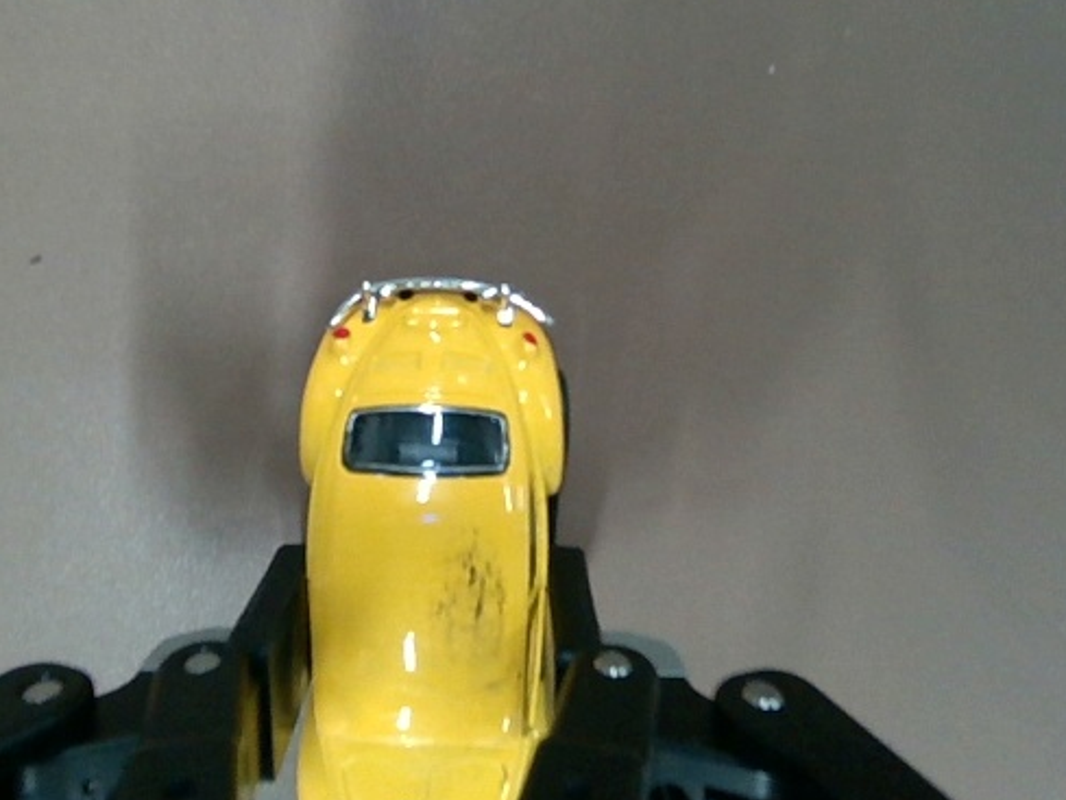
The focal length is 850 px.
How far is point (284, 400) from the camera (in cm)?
16.1
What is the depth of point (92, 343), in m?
0.157
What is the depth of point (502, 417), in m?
0.136
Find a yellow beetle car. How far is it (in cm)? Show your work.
Location: (432, 415)
Endpoints: (307, 541), (547, 542)
Size in pixels = √((547 - 307)² + (542 - 541)²) = 240 px
Physical size ≈ 3.9 cm
Distance from the camera = focal length × physical size / size in pixels = 850 × 3.9 / 240 = 13.8 cm
